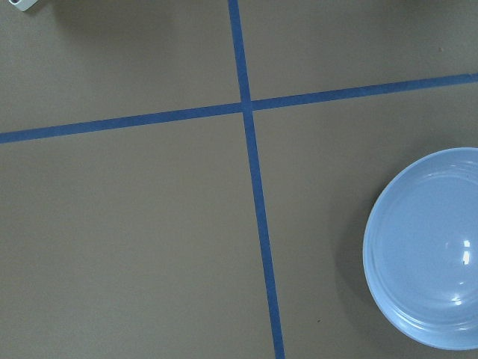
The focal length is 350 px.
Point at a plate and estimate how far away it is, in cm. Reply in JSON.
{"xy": [433, 254], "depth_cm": 36.1}
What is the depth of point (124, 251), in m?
0.349
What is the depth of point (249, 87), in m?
0.347
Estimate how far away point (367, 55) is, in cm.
35.1
